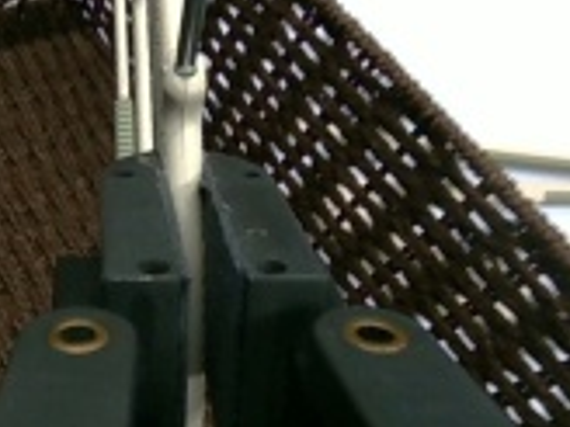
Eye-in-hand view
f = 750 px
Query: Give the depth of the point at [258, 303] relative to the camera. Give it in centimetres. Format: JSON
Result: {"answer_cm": 8.0}
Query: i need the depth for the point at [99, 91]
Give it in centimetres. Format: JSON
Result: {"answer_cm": 34.1}
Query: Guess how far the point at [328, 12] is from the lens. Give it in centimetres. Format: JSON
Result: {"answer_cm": 25.7}
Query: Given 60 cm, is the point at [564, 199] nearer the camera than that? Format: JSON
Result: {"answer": true}
